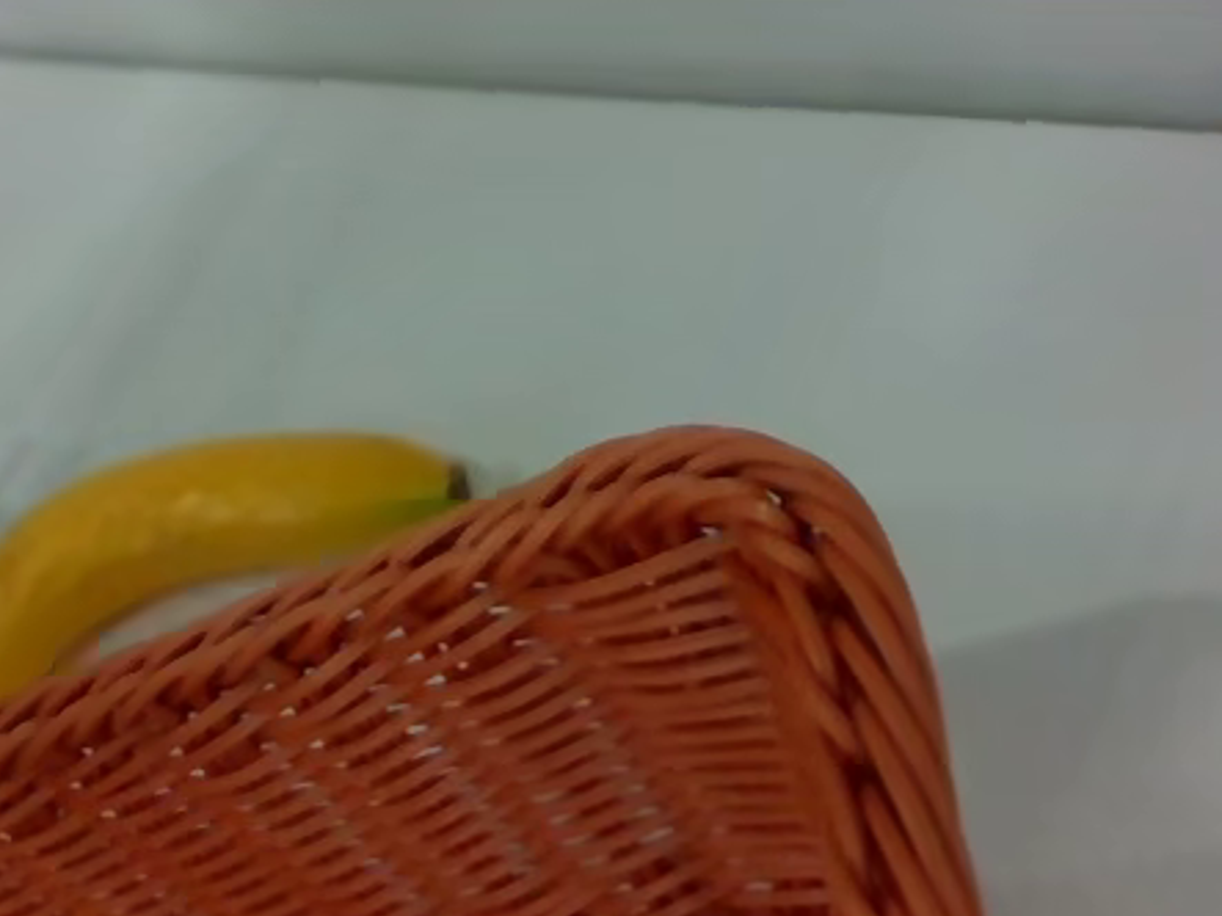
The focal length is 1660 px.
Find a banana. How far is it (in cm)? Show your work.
Position in the image: (161, 522)
Opposite edges: (138, 458), (189, 583)
Span in pixels = √((189 - 138)² + (583 - 458)²) = 135 px
Physical span ≈ 3.7 cm
Distance = focal length · physical span / span in pixels = 1660 · 3.7 / 135 = 45.5 cm
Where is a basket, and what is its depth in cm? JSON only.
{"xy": [511, 862], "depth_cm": 33.2}
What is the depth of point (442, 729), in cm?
30.5
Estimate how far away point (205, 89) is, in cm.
61.7
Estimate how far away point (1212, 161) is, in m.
0.389
